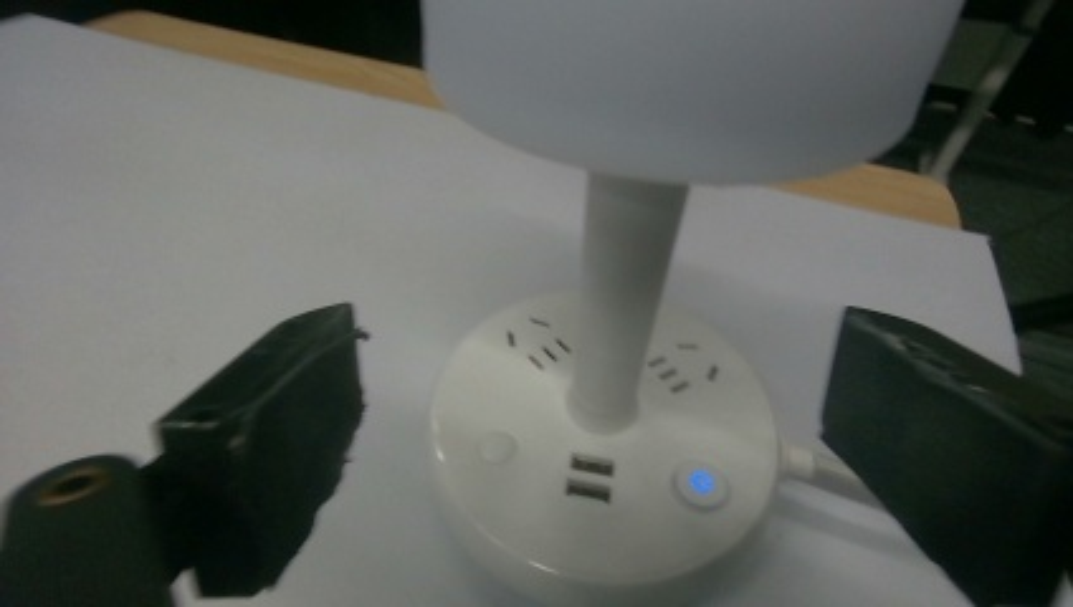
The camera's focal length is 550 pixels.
the round button at (702, 486) physical width: 0.016 m
